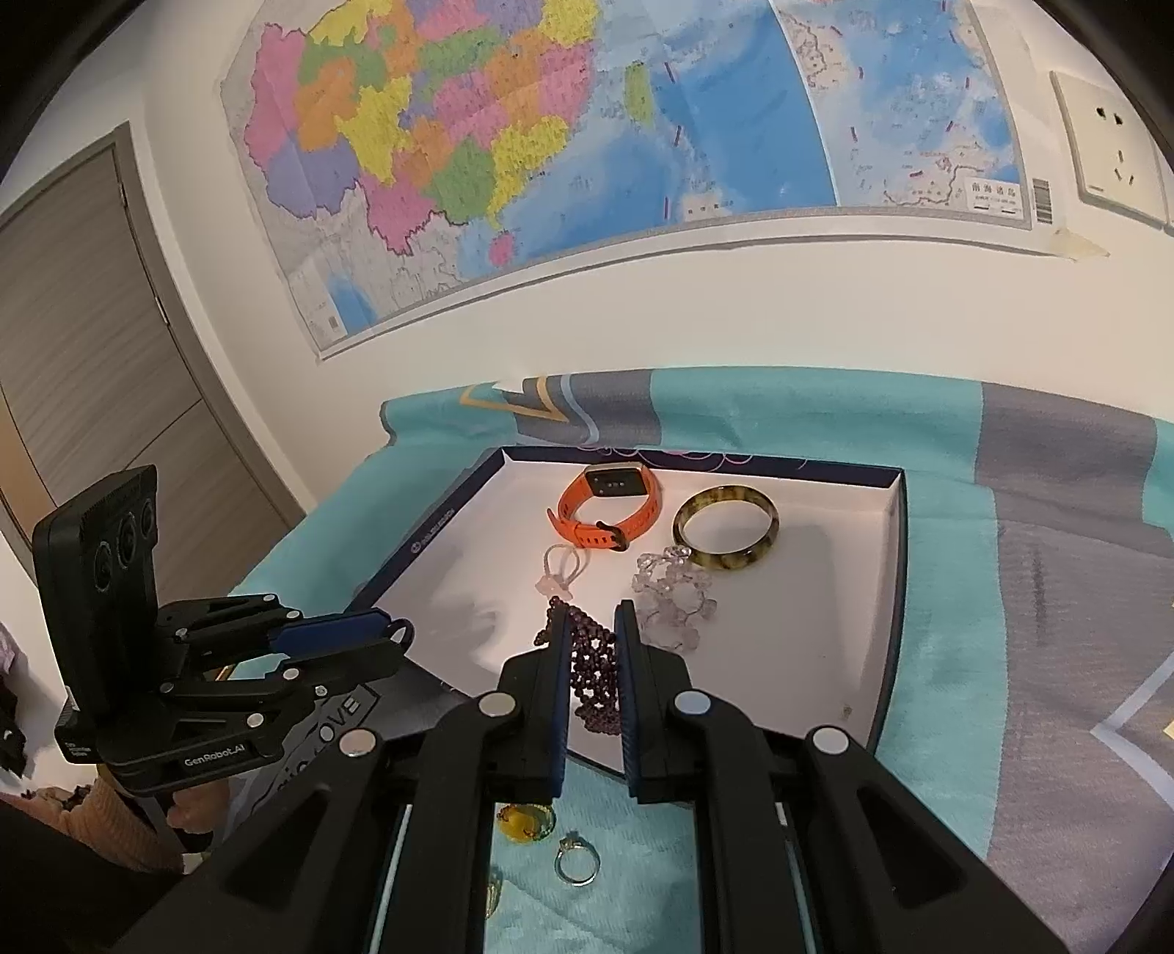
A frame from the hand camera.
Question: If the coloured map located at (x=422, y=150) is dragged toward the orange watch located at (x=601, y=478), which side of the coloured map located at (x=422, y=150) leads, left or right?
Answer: right

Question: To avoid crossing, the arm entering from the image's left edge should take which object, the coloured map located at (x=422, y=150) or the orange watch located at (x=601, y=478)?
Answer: the coloured map

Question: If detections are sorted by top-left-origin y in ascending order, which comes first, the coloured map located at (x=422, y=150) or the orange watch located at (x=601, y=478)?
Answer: the coloured map

